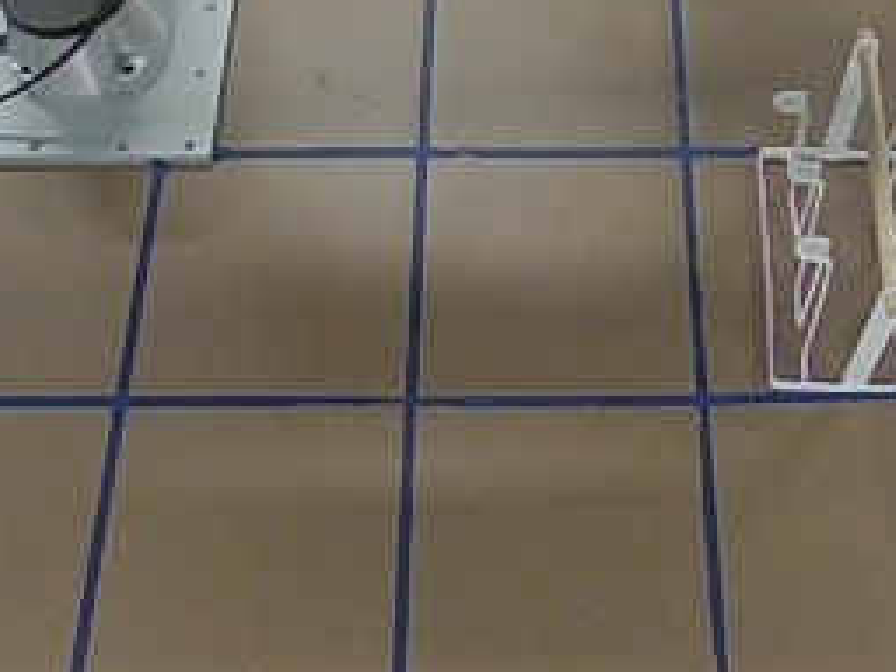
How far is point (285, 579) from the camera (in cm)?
99.1
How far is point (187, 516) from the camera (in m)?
1.017
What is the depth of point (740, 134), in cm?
118.6
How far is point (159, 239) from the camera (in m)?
1.140
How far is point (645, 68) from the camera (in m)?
1.229
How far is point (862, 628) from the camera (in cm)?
96.9
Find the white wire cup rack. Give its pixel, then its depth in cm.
(852, 271), 111.5 cm
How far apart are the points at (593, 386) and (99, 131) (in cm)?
51.1
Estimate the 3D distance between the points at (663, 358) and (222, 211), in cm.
41.2
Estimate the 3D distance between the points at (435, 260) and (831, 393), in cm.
35.4
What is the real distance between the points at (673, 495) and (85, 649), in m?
0.461
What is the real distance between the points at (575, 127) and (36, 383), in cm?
51.6
